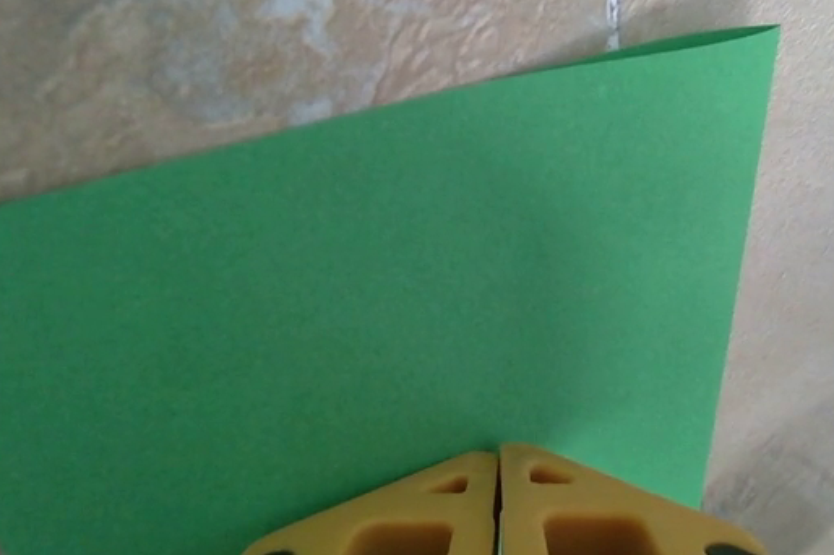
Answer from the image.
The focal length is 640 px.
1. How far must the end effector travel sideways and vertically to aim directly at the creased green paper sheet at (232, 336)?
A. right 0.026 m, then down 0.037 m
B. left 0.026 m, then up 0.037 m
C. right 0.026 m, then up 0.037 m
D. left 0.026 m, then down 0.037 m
B
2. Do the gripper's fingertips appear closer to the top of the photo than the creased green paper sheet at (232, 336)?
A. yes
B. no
B
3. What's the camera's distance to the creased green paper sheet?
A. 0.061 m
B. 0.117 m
A
